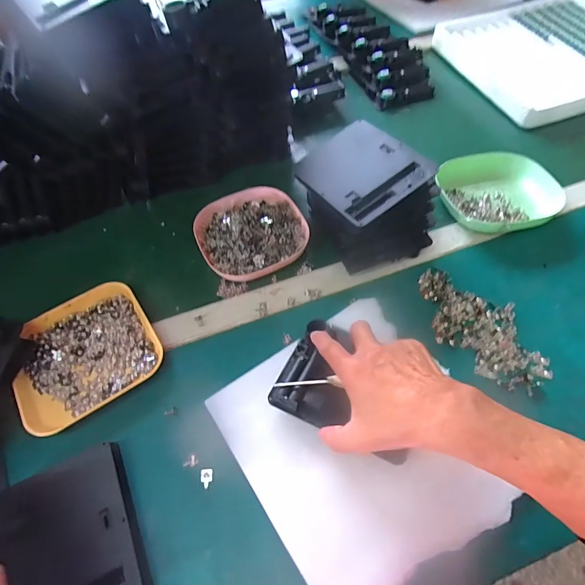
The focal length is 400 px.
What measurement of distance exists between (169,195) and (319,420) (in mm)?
399

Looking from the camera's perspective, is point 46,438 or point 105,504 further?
point 46,438

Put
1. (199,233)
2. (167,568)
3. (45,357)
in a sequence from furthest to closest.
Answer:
(199,233), (45,357), (167,568)

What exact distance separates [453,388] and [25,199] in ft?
1.79

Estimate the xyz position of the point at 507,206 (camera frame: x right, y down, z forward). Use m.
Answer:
(0.286, -0.114, 0.526)

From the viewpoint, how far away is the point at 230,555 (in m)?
0.34

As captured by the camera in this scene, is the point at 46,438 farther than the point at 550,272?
No

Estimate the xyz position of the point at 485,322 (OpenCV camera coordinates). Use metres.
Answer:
(0.215, 0.033, 0.440)

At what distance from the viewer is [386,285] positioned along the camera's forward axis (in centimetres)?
47.8

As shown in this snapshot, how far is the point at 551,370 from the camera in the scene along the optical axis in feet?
1.35

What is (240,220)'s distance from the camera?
504 mm

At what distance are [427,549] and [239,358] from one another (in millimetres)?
246

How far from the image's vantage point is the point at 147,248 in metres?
0.52

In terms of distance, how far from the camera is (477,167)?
1.784 ft

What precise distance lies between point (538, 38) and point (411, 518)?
0.83 m

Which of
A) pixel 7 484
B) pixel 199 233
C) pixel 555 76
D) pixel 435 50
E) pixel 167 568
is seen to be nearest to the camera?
pixel 167 568

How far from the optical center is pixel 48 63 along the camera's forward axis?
413 millimetres

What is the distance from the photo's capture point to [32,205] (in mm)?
516

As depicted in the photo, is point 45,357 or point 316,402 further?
point 45,357

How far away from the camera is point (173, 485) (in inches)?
14.44

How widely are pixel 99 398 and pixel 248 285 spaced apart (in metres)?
0.20

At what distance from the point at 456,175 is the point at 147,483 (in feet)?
1.73

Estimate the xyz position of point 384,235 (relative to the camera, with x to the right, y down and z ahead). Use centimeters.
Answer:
(11.0, -6.9, 47.5)
